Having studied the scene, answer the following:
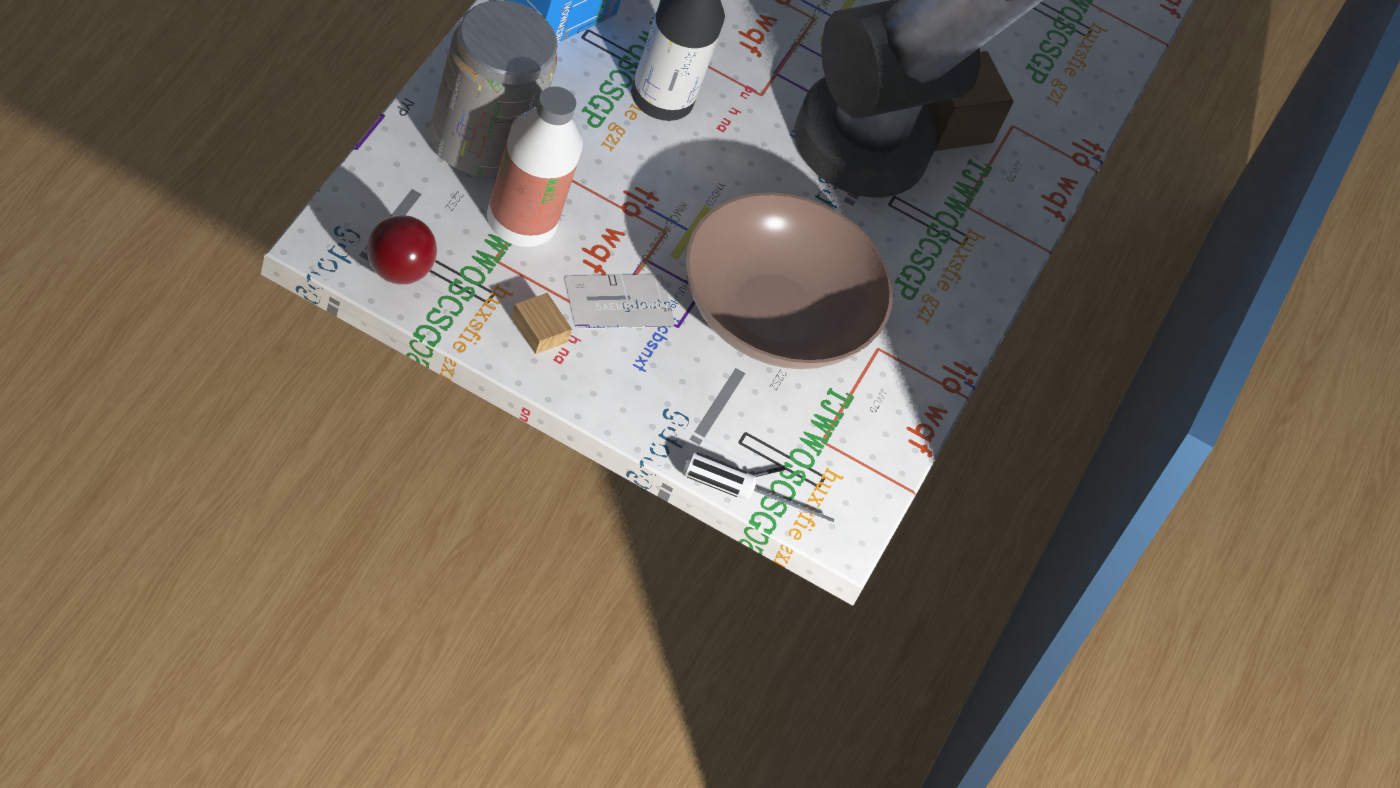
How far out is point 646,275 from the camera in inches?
96.86

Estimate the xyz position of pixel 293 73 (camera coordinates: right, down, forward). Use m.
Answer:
(-0.478, -0.377, 3.440)

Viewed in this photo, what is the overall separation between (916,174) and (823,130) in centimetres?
9.1

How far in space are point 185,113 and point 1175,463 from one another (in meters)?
1.65

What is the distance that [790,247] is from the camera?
2500 millimetres

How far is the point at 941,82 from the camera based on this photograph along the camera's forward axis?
2488 millimetres

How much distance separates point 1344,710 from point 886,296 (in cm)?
108.2

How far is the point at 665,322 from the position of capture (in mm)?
2436

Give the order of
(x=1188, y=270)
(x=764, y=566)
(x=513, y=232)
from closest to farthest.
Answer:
(x=513, y=232), (x=764, y=566), (x=1188, y=270)

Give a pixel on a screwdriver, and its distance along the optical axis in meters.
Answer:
(731, 480), 2.335 meters

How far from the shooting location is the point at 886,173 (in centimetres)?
254.8

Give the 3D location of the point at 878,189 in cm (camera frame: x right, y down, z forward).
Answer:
(15.6, -17.9, 256.1)

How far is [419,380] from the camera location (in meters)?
3.23

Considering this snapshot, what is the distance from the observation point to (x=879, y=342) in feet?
8.14

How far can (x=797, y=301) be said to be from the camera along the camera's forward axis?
2.48m

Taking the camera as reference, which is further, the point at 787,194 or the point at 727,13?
the point at 727,13

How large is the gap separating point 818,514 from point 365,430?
946 mm

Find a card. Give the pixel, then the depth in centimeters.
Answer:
(619,301), 243.7 centimeters
